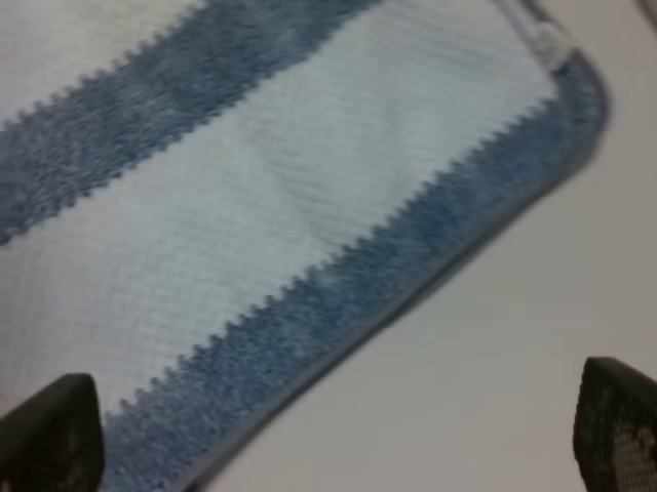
Q: How far does the camera sit from point column 365, row 374, in centimeters? Format: JSON
A: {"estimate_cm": 32.9}
Q: Find the real distance, not the image one, between the small white label at column 549, row 42 and point column 144, row 275. (in centimeters) Format: JSON
A: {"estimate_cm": 24.9}
Q: Tell me the distance from the viewpoint to point column 109, row 382. (in centimeters) Format: JSON
A: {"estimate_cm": 29.6}
Q: What distance is there between point column 109, row 382 and point column 463, row 191, in centimeters? Format: JSON
A: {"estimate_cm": 20.0}
Q: Need depth of the small white label at column 549, row 42 from the camera. (in centimeters) Format: JSON
A: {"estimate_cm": 34.8}
Q: Camera-to-point column 629, row 107 range, in centimeters? Format: JSON
A: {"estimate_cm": 37.1}
Q: What is the distance between the camera and point column 144, row 275, in centimeters? Format: JSON
A: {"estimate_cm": 30.1}
